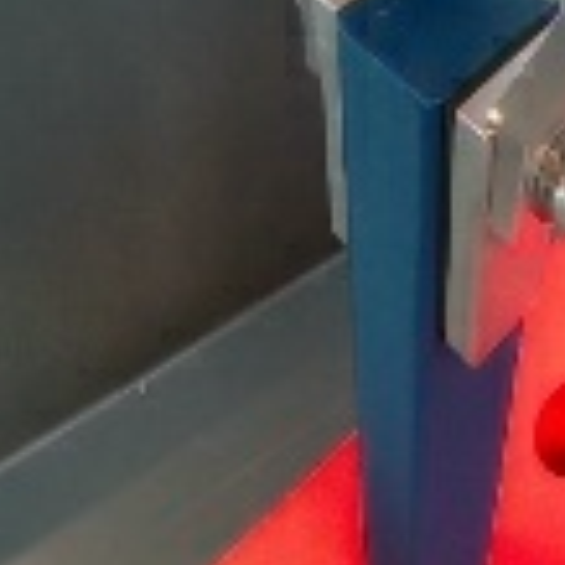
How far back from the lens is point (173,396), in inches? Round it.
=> It's roughly 13 in from the lens.
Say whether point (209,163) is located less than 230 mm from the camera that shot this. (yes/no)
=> No
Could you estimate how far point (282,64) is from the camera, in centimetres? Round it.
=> About 32 cm.
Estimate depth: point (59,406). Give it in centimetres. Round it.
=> 33 cm.
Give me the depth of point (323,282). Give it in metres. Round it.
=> Approximately 0.37 m.
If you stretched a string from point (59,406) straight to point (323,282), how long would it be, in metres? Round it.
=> Looks like 0.12 m.
